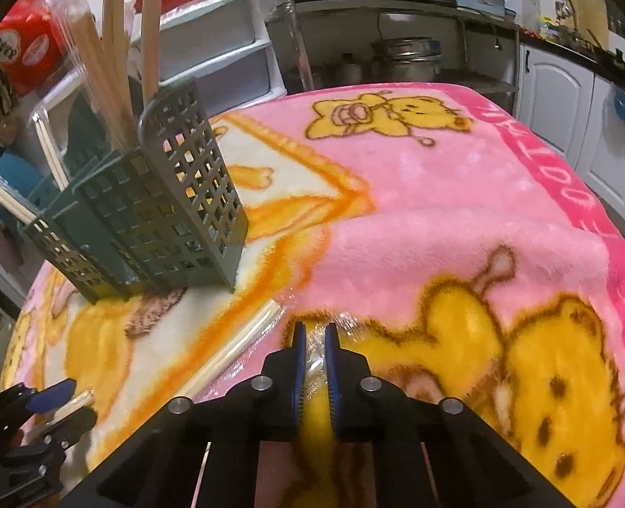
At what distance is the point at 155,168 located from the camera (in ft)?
0.317

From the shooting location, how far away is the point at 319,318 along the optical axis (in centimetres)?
13.8

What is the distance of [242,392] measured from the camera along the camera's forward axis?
0.074m

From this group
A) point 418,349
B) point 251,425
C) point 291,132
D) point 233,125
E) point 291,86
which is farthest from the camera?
point 291,86

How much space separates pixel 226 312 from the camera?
152 millimetres

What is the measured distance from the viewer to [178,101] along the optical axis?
0.111 metres

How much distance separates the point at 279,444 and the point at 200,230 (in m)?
0.113

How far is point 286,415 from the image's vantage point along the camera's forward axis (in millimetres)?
67

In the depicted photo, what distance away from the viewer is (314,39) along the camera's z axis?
80.4 cm

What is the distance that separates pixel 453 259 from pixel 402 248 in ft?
0.100

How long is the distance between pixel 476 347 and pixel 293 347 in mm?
89

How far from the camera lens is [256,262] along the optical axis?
0.170m

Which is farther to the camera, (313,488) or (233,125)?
(233,125)

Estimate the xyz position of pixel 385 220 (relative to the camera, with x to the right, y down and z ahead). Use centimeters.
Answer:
(4.5, -2.1, 15.9)

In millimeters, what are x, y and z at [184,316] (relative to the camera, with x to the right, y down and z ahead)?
(-83, 40, 156)

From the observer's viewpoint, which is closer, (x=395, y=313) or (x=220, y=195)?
(x=395, y=313)

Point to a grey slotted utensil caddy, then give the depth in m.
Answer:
[165, 223], 0.124 m

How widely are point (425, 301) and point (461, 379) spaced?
4.6 cm
